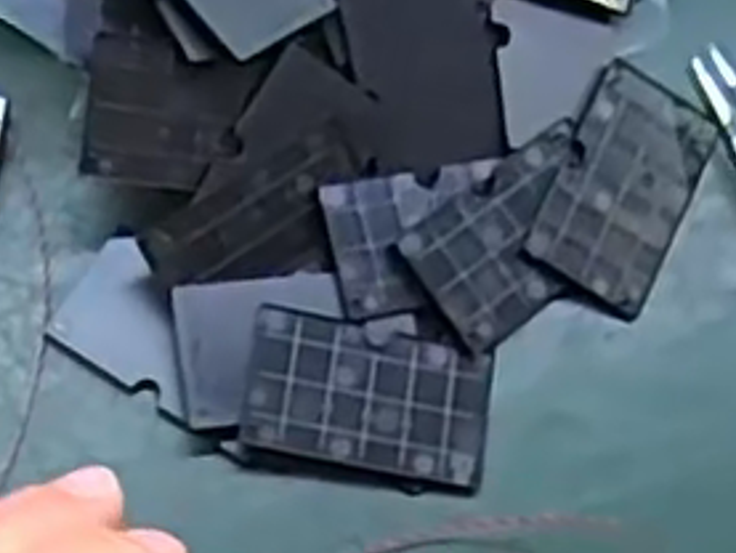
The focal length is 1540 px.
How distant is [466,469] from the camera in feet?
1.020

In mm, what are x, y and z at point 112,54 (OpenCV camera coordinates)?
(-50, -43, 298)

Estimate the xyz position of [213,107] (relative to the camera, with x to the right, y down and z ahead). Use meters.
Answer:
(-0.031, -0.034, 0.306)

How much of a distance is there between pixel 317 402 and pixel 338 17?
0.079m

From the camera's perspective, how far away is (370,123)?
12.64 inches

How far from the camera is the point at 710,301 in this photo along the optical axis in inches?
13.07

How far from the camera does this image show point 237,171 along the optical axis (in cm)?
30.9

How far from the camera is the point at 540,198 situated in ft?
1.070

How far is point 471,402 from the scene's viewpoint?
0.314 meters

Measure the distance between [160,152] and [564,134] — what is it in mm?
86

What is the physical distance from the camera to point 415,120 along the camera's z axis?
0.325m

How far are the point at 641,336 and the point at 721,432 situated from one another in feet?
0.081

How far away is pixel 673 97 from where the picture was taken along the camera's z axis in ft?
1.124

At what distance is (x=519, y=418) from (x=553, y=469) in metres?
0.012

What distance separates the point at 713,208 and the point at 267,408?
0.106 meters

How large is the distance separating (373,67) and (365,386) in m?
0.067

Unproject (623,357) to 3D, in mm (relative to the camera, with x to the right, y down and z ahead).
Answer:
(51, 17, 326)

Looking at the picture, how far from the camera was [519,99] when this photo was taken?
331mm
